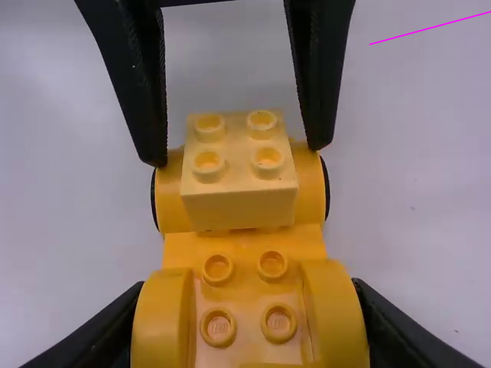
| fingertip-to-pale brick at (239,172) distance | 40 mm |
